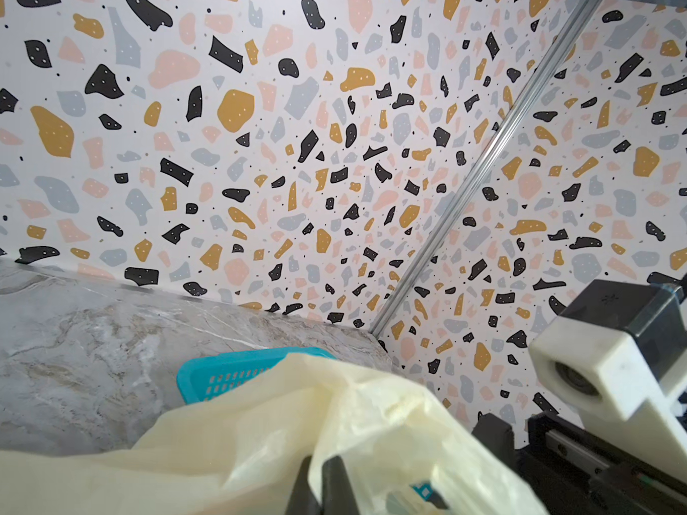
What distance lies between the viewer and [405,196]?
86.6cm

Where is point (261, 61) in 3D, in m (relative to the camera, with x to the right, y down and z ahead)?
(-0.133, -0.289, 0.557)

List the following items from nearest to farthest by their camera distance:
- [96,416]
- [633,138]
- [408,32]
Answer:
[96,416]
[408,32]
[633,138]

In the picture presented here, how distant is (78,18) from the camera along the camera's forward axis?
0.422 m

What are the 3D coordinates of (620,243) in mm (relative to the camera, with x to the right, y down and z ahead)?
(570, -23, 734)

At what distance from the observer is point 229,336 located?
603 mm

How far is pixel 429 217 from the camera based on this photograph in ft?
3.122

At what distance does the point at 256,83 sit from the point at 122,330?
16.38 inches

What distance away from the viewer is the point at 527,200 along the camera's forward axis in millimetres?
871

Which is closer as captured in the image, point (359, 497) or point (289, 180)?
point (359, 497)

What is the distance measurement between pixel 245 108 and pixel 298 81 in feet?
0.339

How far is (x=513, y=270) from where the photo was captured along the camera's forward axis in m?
0.850

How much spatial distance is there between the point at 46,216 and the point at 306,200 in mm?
437

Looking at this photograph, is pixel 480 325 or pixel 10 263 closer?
pixel 10 263

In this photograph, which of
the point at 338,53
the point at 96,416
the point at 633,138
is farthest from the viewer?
the point at 633,138

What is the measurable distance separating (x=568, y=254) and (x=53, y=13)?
0.966 meters

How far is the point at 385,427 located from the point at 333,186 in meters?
0.668

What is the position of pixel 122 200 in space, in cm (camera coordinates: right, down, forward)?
(-35.9, -8.5, 53.6)

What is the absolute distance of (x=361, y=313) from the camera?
3.273 feet

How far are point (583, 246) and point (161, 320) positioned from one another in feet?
2.840

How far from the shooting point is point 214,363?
1.216 feet

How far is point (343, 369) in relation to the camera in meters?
0.114

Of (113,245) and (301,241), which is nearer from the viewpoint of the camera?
(113,245)
